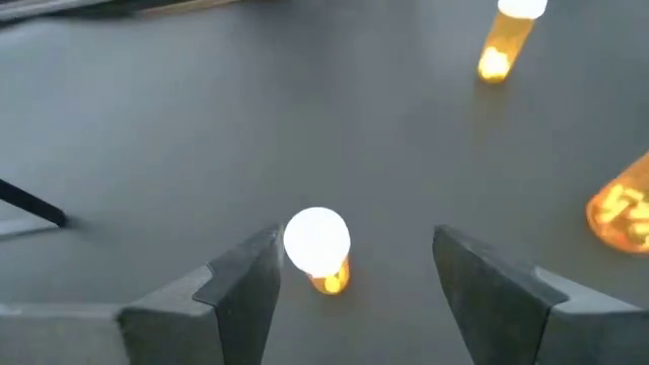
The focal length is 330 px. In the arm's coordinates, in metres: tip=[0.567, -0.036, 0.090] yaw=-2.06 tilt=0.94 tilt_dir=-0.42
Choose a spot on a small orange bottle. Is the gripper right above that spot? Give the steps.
Small orange bottle: pixel (318, 248)
Where the gripper would land: (360, 306)
Error right in the picture ≈ -0.015 m
Error up in the picture ≈ 0.007 m
Picture right, in the arm's axes = (cos(yaw), sin(yaw)) = (cos(-2.06), sin(-2.06)) = (-0.470, -0.883)
Picture up, in the arm's axes = (-sin(yaw), cos(yaw)) = (0.883, -0.470)
Move = error right × picture right + error up × picture up = -0.015 × (-0.470, -0.883) + 0.007 × (0.883, -0.470) = (0.013, 0.010) m
Goal = tip + move = (0.567, -0.036) + (0.013, 0.010) = (0.580, -0.026) m
Distance to move = √(0.013² + 0.010²) = 0.016 m
Lined up (within 0.02 m)? 0.016 < 0.02, so yes
